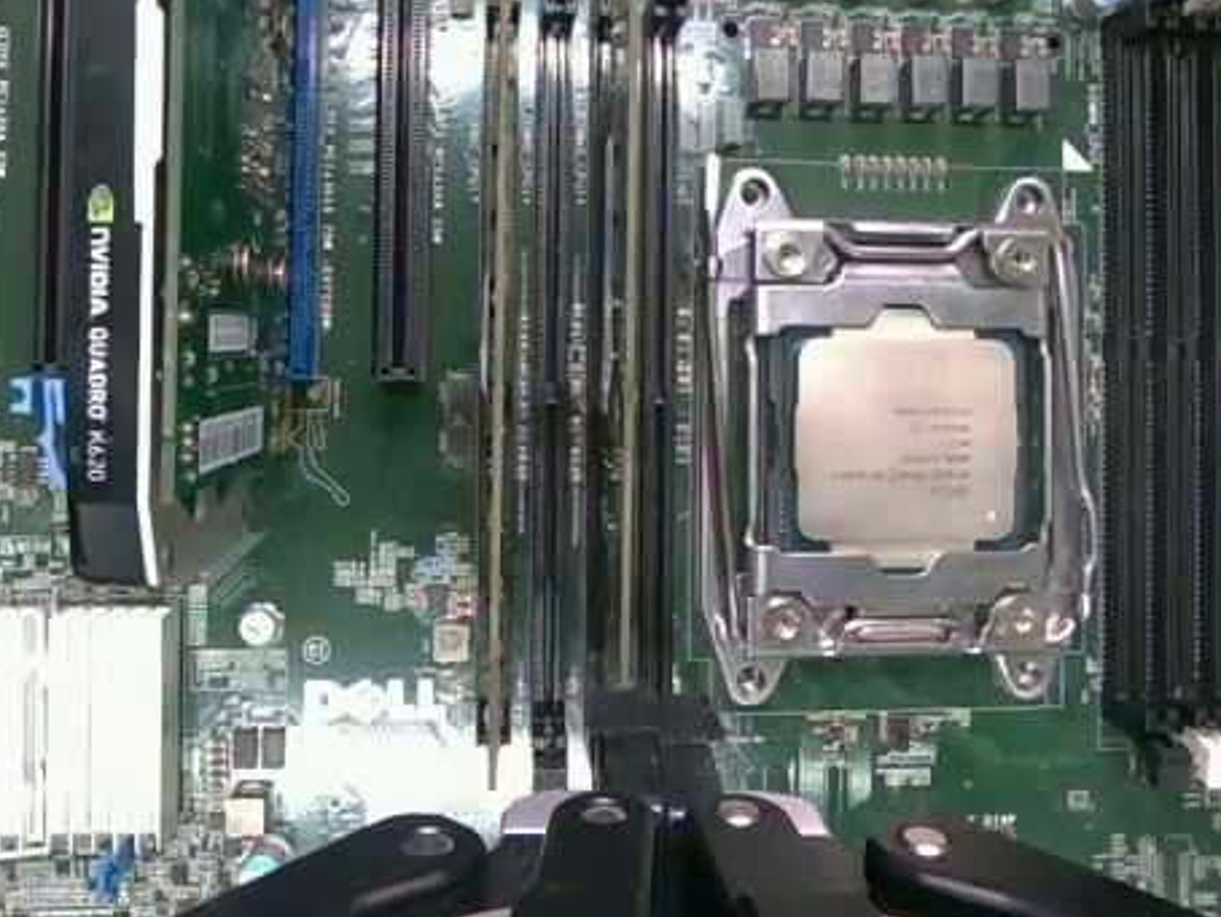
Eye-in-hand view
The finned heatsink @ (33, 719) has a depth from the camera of 18.6 centimetres.
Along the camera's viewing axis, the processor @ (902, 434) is 20.2 centimetres out.
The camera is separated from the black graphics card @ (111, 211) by 13.1 centimetres.
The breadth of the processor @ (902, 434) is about 4.3 centimetres.
